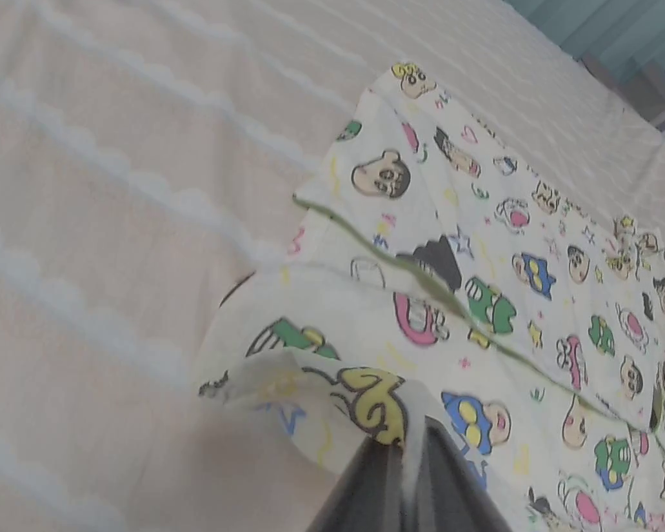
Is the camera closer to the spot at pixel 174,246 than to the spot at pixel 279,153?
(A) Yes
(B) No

A

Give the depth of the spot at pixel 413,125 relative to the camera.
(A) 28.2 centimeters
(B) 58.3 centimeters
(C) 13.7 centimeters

A

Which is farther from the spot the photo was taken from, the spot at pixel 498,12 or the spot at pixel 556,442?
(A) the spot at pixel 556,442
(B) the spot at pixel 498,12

B

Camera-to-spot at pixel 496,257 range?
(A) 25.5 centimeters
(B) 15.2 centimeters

A

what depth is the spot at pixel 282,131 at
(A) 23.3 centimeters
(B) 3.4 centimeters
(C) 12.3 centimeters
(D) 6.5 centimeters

A

